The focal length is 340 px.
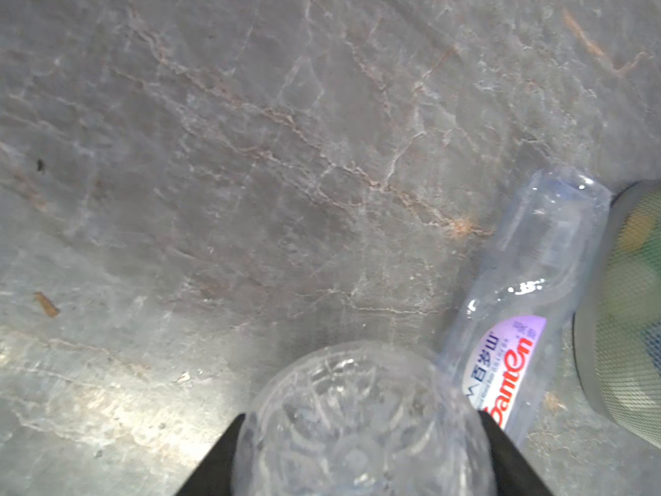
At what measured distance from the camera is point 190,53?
151 millimetres

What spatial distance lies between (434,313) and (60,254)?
0.19 meters

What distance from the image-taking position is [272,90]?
16.5 centimetres

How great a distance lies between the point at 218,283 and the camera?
16.5 centimetres

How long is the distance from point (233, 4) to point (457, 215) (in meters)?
0.16

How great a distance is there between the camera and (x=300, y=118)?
0.561 feet

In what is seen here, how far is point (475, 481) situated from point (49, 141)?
0.17m

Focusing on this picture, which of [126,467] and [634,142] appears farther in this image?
[634,142]

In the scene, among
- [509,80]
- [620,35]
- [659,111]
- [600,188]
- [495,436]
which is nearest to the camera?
[495,436]

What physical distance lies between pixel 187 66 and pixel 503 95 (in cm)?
18.9

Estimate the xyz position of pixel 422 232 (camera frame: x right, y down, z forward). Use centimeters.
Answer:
(5.7, -0.9, 20.4)

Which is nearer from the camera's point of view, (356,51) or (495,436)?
(495,436)

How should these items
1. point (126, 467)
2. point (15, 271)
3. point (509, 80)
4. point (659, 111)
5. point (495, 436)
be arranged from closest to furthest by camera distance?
1. point (495, 436)
2. point (15, 271)
3. point (126, 467)
4. point (509, 80)
5. point (659, 111)

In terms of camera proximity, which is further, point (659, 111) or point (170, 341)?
point (659, 111)

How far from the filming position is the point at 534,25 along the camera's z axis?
0.22 metres

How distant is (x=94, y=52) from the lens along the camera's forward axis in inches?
5.51

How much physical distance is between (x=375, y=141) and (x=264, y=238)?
78 mm

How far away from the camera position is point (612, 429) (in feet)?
1.00

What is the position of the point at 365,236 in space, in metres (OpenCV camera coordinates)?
(0.020, -0.006, 0.190)

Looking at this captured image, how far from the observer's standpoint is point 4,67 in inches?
5.18

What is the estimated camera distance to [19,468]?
146 millimetres

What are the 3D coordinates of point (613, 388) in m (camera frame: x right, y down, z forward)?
(0.215, 0.099, 0.246)

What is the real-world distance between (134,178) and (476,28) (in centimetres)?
20.7
